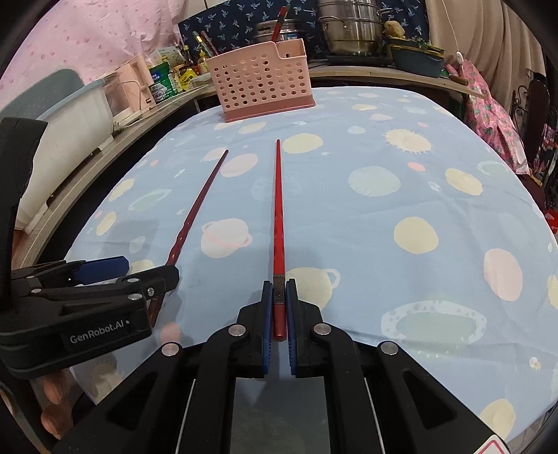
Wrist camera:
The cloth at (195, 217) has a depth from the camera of 19.7 centimetres.
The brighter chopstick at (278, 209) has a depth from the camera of 17.5 centimetres.
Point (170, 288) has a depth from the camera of 13.6 centimetres.
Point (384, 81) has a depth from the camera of 53.0 centimetres.
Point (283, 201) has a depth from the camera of 18.6 centimetres.
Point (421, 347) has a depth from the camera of 8.6 centimetres.
